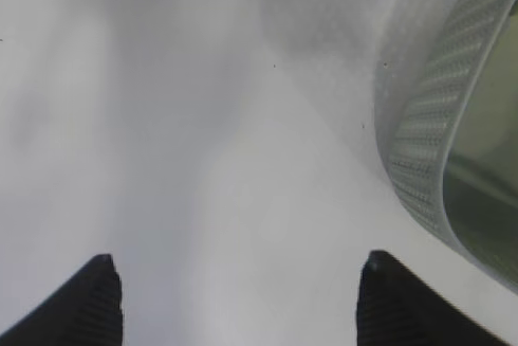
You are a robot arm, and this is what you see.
up-down alignment to the basket at (x=450, y=126), tool frame: Up by 0.5 cm.
side shift to align with the basket at (x=450, y=126): Right by 8.0 cm.
fingertips to the basket at (x=450, y=126) along approach axis: 7.7 cm.
